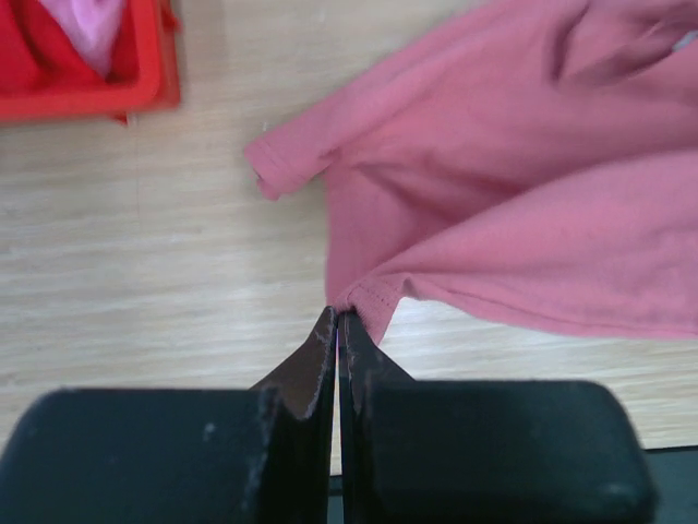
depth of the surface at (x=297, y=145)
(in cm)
30.7 centimeters.
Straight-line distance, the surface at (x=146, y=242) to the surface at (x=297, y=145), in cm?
15.4 centimeters.
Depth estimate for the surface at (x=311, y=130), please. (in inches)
12.2 inches.
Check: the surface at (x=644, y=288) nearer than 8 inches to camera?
No.
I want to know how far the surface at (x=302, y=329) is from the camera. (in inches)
14.1 inches.
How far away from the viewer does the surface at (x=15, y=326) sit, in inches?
14.3 inches.
